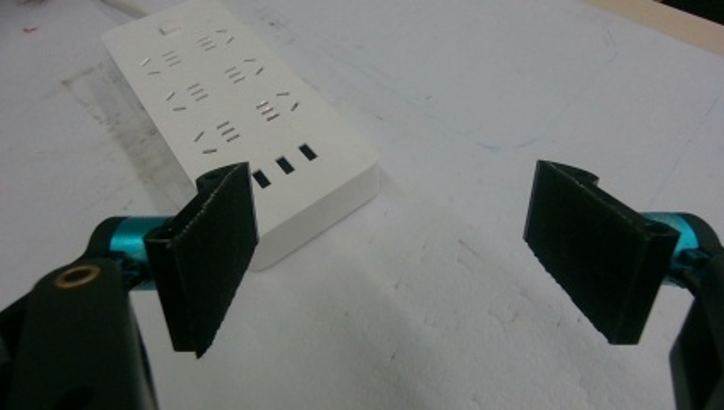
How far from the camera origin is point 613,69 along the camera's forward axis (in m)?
0.271

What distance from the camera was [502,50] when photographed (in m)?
0.286

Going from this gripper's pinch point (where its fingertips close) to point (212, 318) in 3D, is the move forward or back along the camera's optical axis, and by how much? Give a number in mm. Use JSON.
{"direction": "back", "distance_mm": 28}

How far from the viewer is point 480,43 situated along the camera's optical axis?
292mm

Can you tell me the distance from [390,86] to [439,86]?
35 millimetres

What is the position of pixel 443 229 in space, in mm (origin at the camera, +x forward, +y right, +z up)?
(200, 44, -14)

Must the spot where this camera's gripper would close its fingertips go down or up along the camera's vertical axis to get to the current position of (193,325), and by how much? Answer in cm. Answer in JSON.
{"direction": "down", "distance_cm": 1.9}

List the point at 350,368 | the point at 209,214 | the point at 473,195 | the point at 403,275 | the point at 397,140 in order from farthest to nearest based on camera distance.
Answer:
1. the point at 397,140
2. the point at 473,195
3. the point at 403,275
4. the point at 350,368
5. the point at 209,214

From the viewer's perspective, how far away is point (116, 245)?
8.0 centimetres

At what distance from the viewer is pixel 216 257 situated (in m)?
0.087

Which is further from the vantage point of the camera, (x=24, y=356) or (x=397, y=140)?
(x=397, y=140)

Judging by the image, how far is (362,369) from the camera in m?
0.162

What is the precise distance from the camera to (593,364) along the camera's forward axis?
0.161 m

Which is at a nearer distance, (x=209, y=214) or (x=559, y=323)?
(x=209, y=214)

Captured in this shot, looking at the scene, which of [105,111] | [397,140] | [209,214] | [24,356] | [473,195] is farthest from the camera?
[105,111]

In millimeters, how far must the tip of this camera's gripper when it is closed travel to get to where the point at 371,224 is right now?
91

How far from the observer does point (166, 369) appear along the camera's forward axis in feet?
0.539

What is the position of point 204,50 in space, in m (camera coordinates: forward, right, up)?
(0.246, -0.105, 0.103)

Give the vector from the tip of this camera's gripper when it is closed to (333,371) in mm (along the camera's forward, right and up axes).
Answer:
(50, -21, -67)

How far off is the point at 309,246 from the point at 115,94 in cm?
19.7

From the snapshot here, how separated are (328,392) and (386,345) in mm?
32

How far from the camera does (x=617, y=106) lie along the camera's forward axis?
24.9 centimetres

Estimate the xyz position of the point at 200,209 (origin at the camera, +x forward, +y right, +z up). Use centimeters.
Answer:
(8.3, -3.6, -0.1)

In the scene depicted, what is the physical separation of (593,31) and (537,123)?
0.126 meters

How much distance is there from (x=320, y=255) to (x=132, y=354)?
14.3 cm

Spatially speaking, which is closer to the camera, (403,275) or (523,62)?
(403,275)
